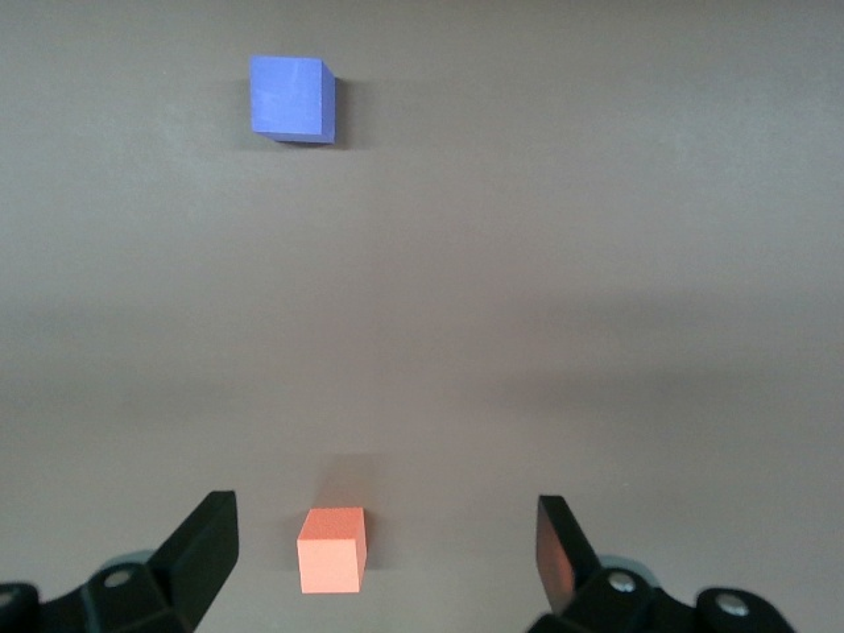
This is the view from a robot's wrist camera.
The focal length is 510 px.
what's the forward distance to the sky-blue block near (292, 86) from the fingertips along the tool axis
I need it in mm.
282

how far sideways is the orange block near (332, 537) from the tool tip
I need it in mm. Use signs: + is right.
-81

Alignment to the sky-blue block near (292, 86), two components please: lateral and vertical. I need it in mm. Use signs: + is right and down.
[-96, -220]

in the cam frame, jaws up or down toward the orange block near (332, 537)
down

